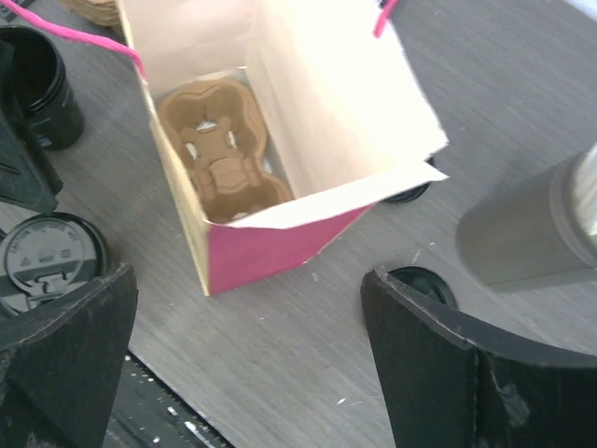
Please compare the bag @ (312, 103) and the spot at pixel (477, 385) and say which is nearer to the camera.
the spot at pixel (477, 385)
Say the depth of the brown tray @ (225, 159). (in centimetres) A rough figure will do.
42 centimeters
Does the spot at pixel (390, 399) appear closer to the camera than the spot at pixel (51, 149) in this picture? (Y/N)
Y
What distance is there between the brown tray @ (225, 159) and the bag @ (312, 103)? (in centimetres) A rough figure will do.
15 centimeters
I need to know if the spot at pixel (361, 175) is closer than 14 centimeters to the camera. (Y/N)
N
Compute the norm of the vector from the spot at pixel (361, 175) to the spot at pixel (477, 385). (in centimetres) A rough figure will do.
20 centimeters
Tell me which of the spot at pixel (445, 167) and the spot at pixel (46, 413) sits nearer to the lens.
the spot at pixel (46, 413)
